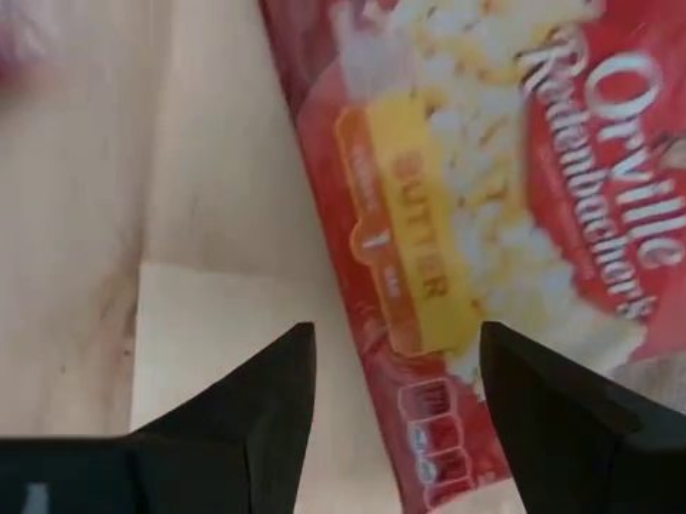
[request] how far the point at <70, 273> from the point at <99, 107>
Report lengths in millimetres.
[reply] around 45 millimetres
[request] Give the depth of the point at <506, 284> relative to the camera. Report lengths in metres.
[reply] around 0.112 metres
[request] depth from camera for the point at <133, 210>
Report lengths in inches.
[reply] around 4.9 inches
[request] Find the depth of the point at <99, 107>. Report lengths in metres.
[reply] around 0.118 metres
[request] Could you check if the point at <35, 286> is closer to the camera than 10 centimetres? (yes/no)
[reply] no
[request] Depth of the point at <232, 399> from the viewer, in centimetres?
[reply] around 6.8 centimetres
